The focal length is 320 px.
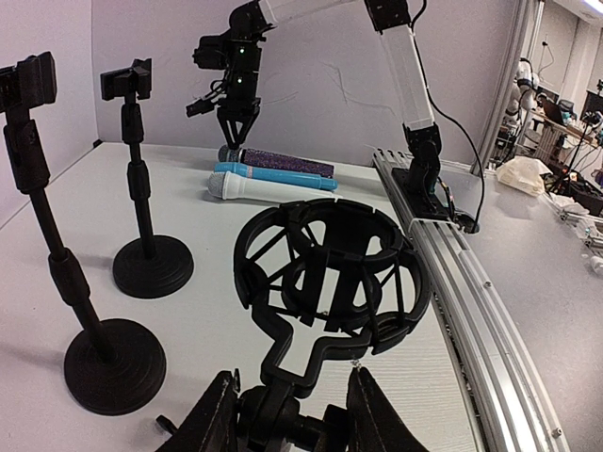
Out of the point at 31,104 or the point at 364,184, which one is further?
the point at 364,184

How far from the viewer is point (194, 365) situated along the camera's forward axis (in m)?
0.288

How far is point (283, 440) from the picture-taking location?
7.1 cm

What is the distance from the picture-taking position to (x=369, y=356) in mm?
322

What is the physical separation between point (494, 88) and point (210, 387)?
0.914 m

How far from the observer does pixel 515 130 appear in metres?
2.236

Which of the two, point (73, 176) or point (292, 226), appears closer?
point (292, 226)

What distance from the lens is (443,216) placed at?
0.565m

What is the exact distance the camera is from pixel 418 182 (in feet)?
1.983

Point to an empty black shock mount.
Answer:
[330,283]

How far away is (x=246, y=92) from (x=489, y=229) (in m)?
0.548

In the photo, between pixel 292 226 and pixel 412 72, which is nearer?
pixel 292 226

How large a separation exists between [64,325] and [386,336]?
0.354 metres

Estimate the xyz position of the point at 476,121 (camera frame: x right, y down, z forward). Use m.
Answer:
(0.495, -0.268, 0.740)

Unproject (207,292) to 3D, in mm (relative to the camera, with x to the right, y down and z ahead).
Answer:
(-103, 87, 374)

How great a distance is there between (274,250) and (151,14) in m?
0.622

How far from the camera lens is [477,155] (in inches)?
30.68

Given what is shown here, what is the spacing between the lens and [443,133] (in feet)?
2.523
